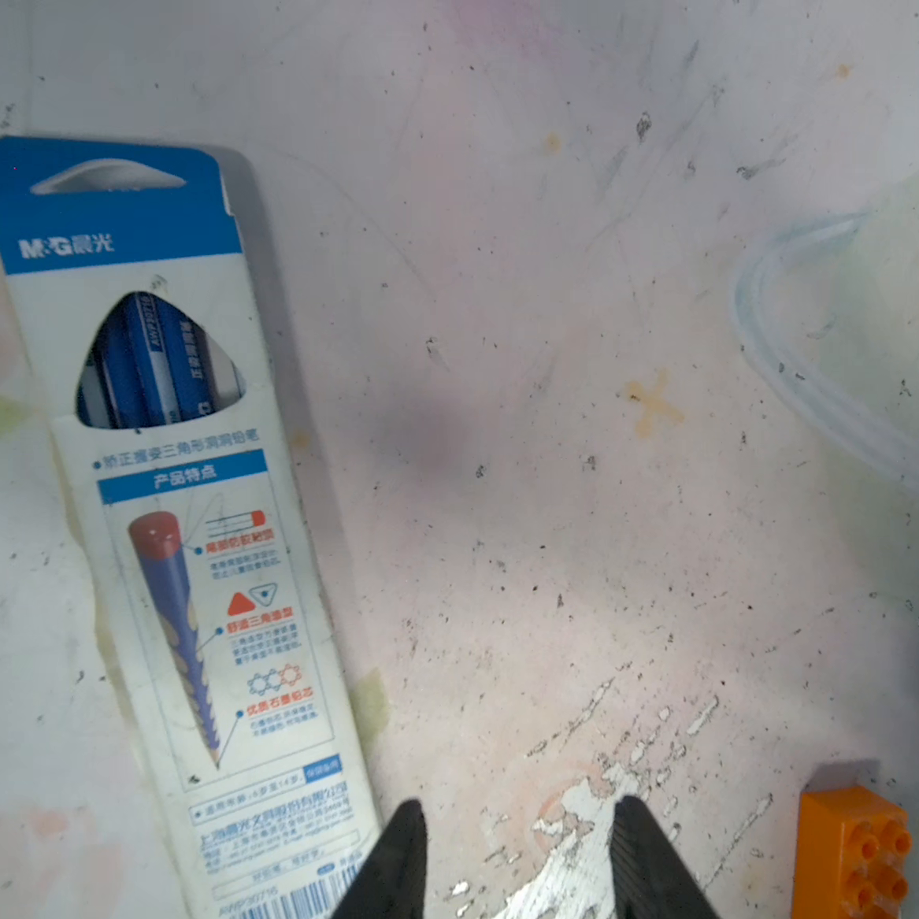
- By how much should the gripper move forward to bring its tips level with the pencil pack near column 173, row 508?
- around 5.0 cm
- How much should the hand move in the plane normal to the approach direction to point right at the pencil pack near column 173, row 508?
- left: 8.2 cm, up: 3.1 cm
